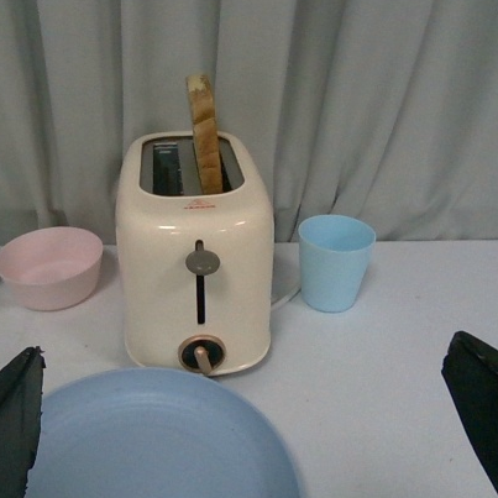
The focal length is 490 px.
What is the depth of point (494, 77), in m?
0.51
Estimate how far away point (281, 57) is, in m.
0.48
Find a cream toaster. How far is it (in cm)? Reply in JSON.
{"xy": [195, 251], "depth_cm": 35.7}
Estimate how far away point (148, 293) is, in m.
0.39
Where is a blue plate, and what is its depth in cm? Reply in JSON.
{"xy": [153, 449], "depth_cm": 37.1}
